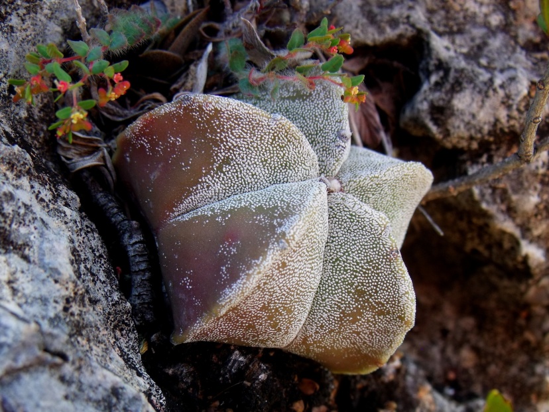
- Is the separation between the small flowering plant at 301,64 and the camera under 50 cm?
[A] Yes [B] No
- A
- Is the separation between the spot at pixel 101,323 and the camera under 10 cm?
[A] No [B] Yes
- A
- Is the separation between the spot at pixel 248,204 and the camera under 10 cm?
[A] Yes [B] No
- B
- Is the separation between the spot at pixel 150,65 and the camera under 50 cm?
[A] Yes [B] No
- A
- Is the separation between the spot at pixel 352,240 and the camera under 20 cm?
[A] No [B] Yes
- A
